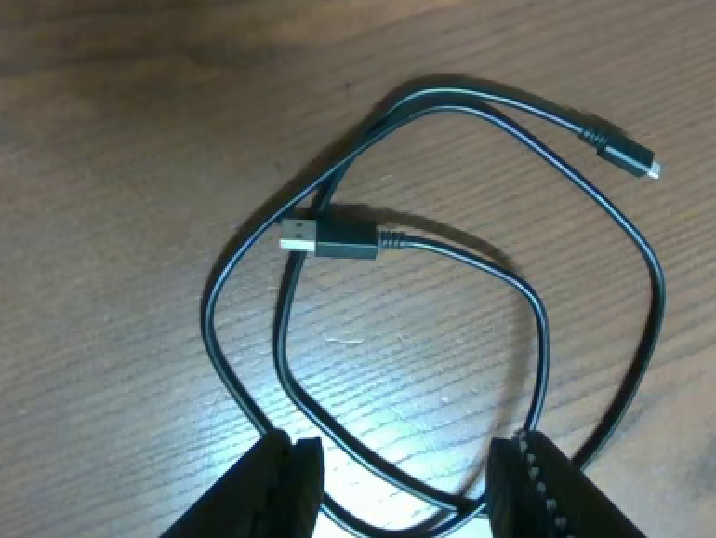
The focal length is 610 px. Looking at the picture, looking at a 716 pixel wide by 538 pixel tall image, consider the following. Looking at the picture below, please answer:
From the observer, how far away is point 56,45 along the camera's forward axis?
201 mm

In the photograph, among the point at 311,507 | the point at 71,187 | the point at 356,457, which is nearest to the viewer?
the point at 311,507

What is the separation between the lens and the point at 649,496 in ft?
0.825

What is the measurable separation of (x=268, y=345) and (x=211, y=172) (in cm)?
6.4

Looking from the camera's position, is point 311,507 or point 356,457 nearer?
point 311,507

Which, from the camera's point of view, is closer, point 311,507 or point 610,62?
point 311,507

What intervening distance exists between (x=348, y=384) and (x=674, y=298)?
0.142 metres

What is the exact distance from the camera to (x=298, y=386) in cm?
22.2

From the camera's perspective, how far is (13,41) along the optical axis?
19.9 centimetres

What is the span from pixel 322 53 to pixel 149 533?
17.9 cm

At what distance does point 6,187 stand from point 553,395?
0.210m

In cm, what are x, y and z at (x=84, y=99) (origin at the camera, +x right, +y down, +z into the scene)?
(-8.9, -5.6, 20.4)

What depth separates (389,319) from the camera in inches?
8.92

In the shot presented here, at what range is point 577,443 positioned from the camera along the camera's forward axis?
24.4 cm

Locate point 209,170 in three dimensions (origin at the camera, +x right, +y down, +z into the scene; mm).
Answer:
(-51, -34, 212)

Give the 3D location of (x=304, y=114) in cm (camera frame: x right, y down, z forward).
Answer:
(-1.9, -5.5, 21.6)

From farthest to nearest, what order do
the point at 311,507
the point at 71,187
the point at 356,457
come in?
the point at 356,457
the point at 71,187
the point at 311,507

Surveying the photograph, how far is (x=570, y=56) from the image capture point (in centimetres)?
23.1

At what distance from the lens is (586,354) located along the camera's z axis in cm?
24.1

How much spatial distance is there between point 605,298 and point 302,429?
0.131m

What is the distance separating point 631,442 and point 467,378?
0.263 ft

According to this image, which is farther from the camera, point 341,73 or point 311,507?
point 341,73

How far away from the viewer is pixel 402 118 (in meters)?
0.220
